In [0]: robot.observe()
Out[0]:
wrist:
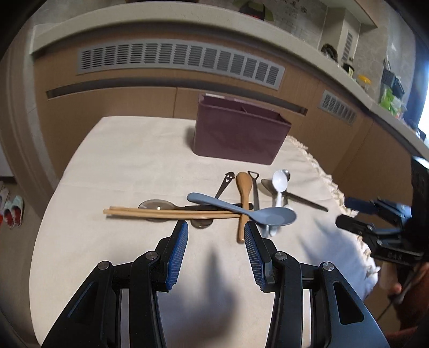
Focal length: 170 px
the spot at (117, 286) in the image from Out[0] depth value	60 mm
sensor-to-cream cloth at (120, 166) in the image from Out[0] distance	252 mm
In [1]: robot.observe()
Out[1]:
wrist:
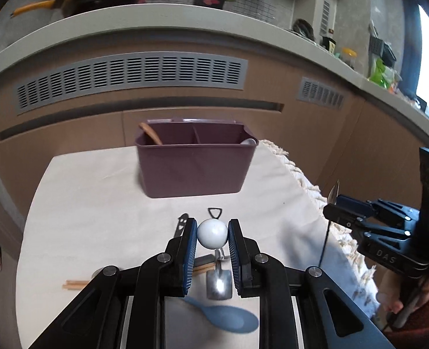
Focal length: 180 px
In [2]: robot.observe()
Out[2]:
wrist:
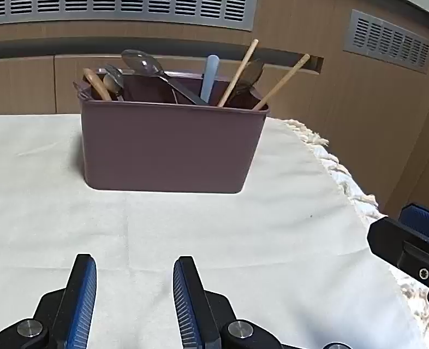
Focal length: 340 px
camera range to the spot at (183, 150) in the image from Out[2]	332 mm
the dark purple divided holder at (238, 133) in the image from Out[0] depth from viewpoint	292 mm
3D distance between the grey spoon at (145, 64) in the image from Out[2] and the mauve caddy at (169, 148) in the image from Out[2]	102 mm
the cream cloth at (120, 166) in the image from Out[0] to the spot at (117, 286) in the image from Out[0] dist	236 mm
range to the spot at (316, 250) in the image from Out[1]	246 mm
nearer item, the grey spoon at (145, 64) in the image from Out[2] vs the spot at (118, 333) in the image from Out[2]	the spot at (118, 333) in the image from Out[2]
